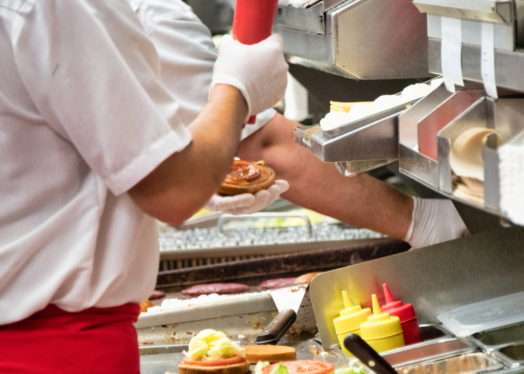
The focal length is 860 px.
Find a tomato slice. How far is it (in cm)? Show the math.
Location: (214, 362)
Edge pixels: (183, 362), (245, 360)
Apparent size = sqrt((245 - 183)^2 + (362 - 360)^2) = 62 px
Actual size: about 9.3 cm
Distance = focal length * actual size / apparent size = 860 * 9.3 / 62 = 129.0 cm
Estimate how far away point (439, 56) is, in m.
1.048
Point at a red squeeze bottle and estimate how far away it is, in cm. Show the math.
Location: (403, 316)
Edge pixels: (382, 286), (419, 342)
Apparent size = sqrt((419 - 382)^2 + (342 - 286)^2) = 67 px
Actual size: about 9.9 cm
Distance = focal length * actual size / apparent size = 860 * 9.9 / 67 = 127.1 cm
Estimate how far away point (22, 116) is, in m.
0.959
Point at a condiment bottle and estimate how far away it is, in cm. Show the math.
Location: (349, 320)
Edge pixels: (342, 351), (347, 293)
Apparent size = sqrt((347 - 342)^2 + (351 - 293)^2) = 58 px
Actual size: about 8.7 cm
Distance = focal length * actual size / apparent size = 860 * 8.7 / 58 = 129.0 cm
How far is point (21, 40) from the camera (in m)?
0.919
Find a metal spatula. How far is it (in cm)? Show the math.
Location: (285, 313)
Edge pixels: (266, 343), (298, 284)
Apparent size = sqrt((298 - 266)^2 + (343 - 284)^2) = 67 px
Actual size: about 11.2 cm
Distance = focal length * actual size / apparent size = 860 * 11.2 / 67 = 143.8 cm
